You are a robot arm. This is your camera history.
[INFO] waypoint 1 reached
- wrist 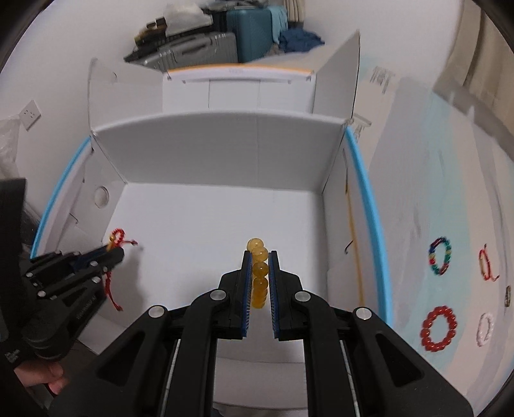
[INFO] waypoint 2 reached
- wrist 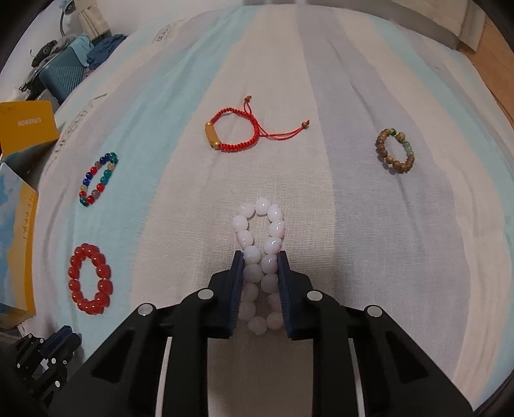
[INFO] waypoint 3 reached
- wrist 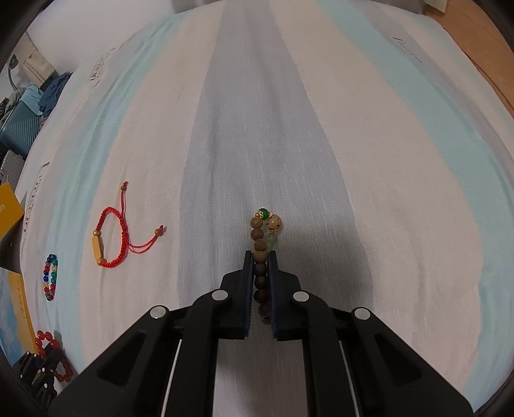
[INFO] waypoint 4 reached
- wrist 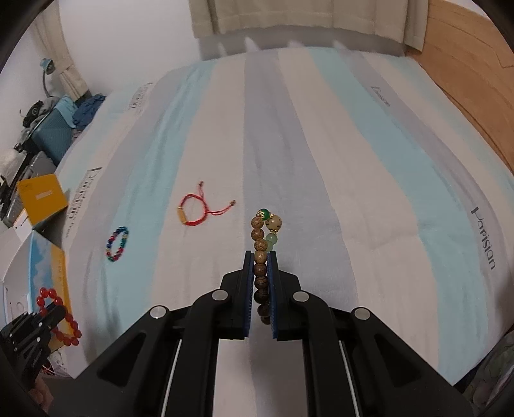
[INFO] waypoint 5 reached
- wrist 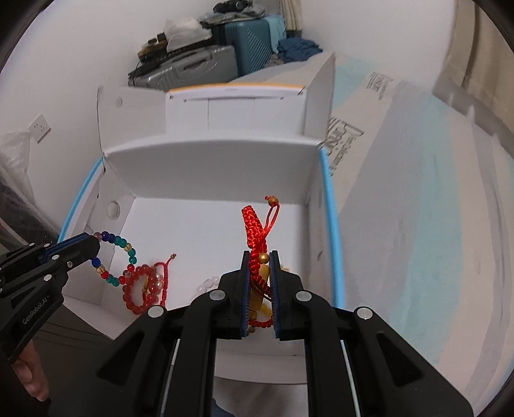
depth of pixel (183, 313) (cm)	7.4
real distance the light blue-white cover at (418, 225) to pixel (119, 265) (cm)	53.0
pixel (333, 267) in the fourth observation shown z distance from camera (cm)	25.2
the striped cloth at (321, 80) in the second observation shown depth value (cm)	23.3
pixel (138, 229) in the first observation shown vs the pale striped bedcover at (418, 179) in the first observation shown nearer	pixel (138, 229) in the first observation shown
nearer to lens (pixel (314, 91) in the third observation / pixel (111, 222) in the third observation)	pixel (111, 222) in the third observation
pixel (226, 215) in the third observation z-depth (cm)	15.5
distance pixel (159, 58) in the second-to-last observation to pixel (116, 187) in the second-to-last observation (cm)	87.0
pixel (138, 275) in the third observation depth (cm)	14.3
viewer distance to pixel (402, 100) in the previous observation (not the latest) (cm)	50.3
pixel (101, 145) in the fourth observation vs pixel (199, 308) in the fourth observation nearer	pixel (199, 308) in the fourth observation
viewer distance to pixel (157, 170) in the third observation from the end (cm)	18.5
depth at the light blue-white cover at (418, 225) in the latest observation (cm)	27.9
